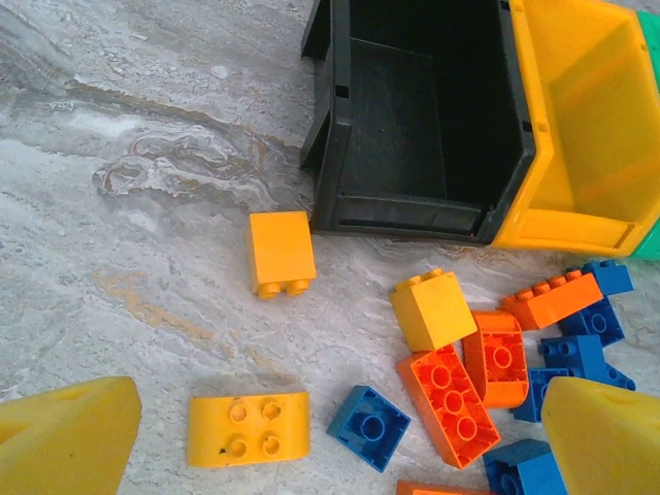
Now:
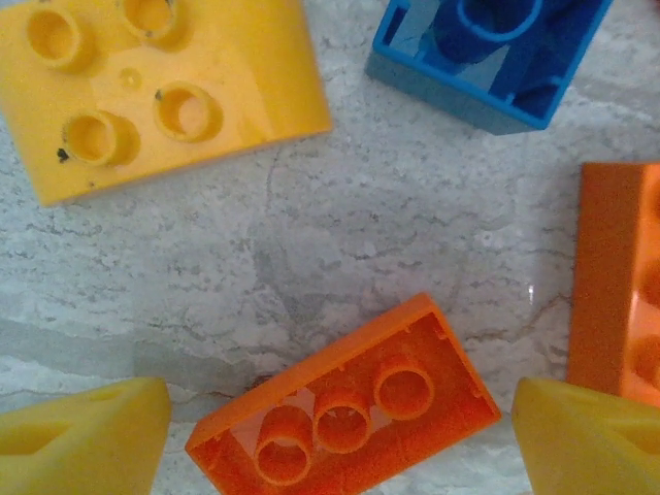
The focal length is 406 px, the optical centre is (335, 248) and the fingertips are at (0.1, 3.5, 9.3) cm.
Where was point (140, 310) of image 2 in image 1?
out of view
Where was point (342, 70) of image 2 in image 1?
[316, 427]
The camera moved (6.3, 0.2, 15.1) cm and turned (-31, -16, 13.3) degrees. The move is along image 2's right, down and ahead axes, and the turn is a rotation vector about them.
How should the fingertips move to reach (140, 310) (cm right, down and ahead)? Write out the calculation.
In image 1: out of view, so can't triangulate
Depth: about 9.6 cm
Right of the camera = (x - centre x) * depth / focal length = (140 - 335) * 9.6 / 406 = -4.6 cm
Down from the camera = (y - centre y) * depth / focal length = (310 - 248) * 9.6 / 406 = 1.5 cm
From the fingertips = (right, down, depth) - fingertips = (-4.6, 1.5, 9.6) - (0.1, 3.5, 9.3) = (-4.7, -2.0, 0.3) cm
Between the fingers? maybe
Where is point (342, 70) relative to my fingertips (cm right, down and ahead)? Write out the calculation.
In image 1: (316, 427)
Lens distortion: small
With the camera's turn undone = (316, 427) rotated by (31, 16, -13.3) degrees = (445, 185)
Disparity in y = 185 - 70 = 115 px
Pixels from centre = 185 - 248 = -63 px
Depth = (focal length * move down - pixels from centre * move ahead) / disparity = (406 * 0.2 - (-63) * 15.1) / 115 = (81.2 - (-951.3)) / 115 = 1032.5 / 115 = 9.0 cm
Right of the camera = (x - centre x) * depth / focal length = (342 - 335) * 9.0 / 406 = 0.2 cm
Down from the camera = (y - centre y) * depth / focal length = (70 - 248) * 9.0 / 406 = -3.9 cm
From the fingertips = (right, down, depth) - fingertips = (0.2, -3.9, 9.0) - (0.1, 3.5, 9.3) = (0.1, -7.4, -0.3) cm
Between the fingers? no
